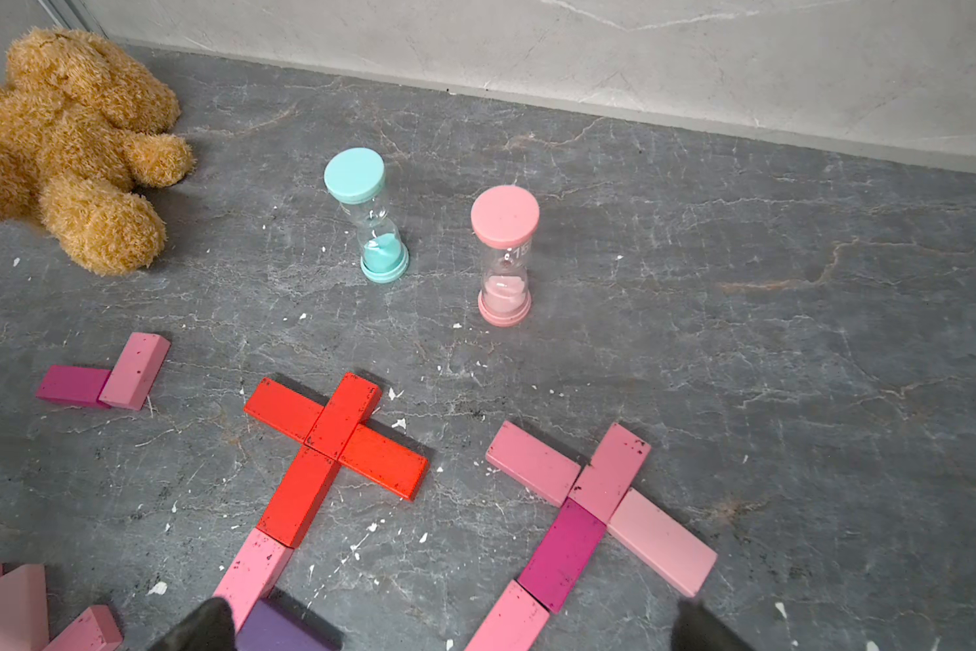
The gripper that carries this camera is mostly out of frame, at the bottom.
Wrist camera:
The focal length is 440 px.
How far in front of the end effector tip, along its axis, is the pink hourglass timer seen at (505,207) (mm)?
236
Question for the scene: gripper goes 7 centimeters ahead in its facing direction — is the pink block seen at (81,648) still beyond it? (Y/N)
Y
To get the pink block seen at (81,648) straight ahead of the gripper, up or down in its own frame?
down
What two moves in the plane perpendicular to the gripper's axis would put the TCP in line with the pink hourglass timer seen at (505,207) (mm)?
28 right and 47 up
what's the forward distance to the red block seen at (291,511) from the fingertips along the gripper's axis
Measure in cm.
16.8
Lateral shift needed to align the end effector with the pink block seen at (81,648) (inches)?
9.7 left
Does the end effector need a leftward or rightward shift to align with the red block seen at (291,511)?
left
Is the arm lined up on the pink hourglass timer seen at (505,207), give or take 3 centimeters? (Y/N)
N
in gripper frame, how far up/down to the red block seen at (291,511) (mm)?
130 down
